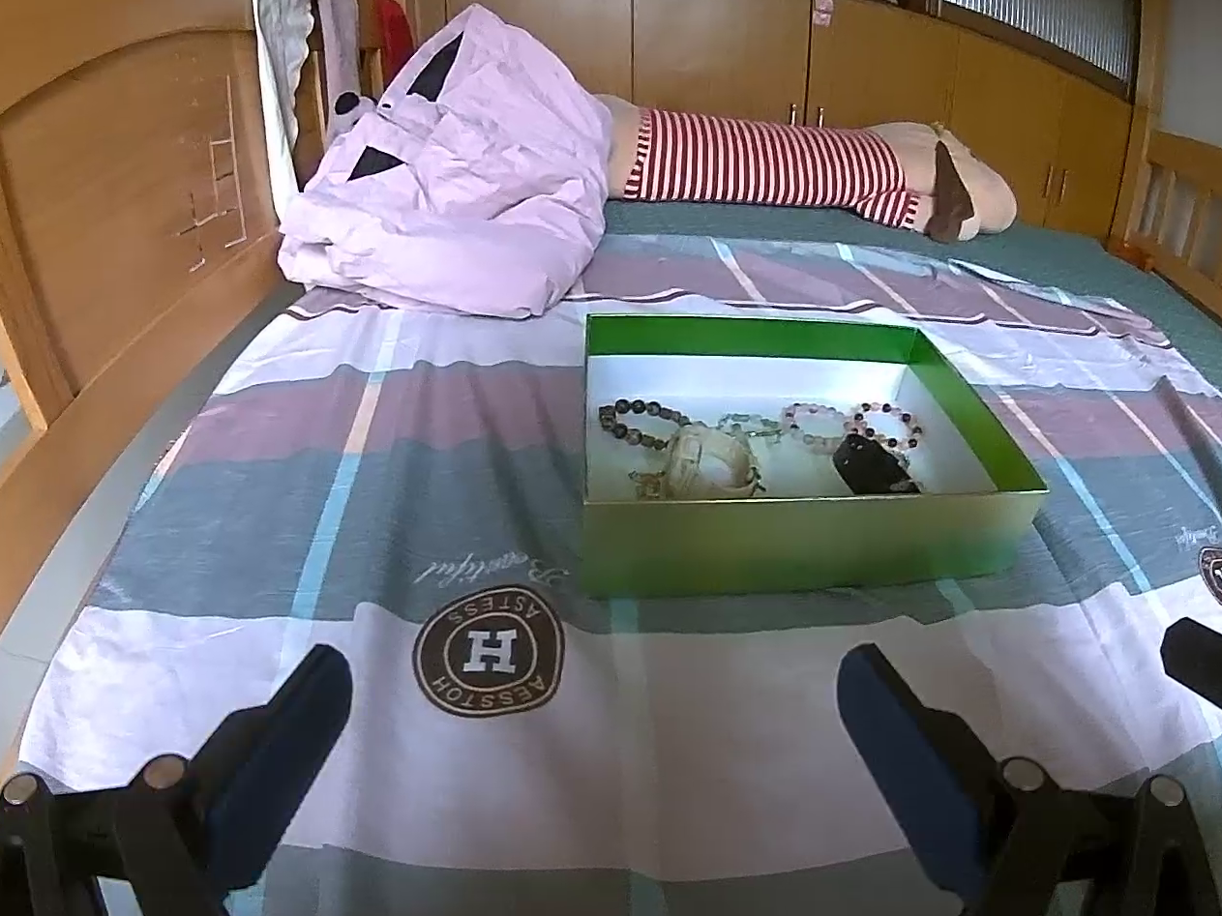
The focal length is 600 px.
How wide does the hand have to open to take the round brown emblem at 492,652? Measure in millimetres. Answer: 78 millimetres.
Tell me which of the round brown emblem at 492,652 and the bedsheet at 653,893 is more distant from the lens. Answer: The round brown emblem.
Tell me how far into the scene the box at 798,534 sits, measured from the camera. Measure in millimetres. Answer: 287 millimetres.
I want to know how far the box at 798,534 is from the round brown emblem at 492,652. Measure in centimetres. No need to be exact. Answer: 17 centimetres.
